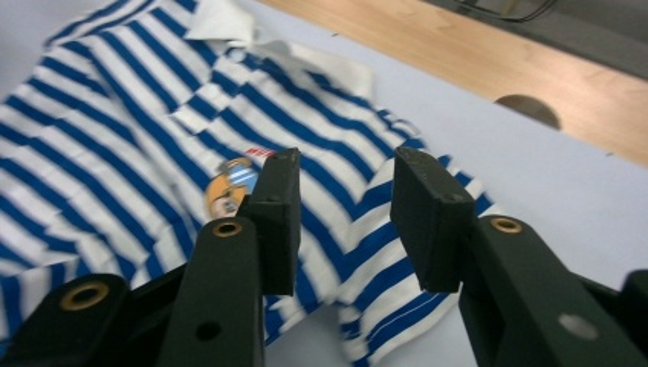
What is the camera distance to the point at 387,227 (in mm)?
160

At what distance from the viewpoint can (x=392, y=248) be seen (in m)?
0.159

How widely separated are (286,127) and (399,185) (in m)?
0.100

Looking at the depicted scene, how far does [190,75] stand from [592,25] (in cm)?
149.9

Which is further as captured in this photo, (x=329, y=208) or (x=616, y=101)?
(x=616, y=101)

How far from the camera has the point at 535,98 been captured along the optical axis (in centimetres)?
25.3

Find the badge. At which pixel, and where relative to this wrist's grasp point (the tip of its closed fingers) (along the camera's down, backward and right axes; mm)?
(230, 187), offset (-5, -49, -54)

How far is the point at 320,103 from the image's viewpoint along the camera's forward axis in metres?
0.192

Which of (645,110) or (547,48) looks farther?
(547,48)

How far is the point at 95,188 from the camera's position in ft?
0.663

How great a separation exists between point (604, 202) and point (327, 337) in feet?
0.569

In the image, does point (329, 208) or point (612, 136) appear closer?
point (329, 208)

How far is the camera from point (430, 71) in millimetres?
271

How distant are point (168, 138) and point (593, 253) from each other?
0.237 metres

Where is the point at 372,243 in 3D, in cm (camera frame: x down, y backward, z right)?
(2.8, -15.2, 2.2)

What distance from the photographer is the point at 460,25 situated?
11.62 inches

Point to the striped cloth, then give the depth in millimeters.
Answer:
[115,138], 221 millimeters

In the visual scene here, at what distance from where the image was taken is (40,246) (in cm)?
18.5

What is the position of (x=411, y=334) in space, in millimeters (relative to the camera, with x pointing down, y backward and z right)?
(69, -152, 41)
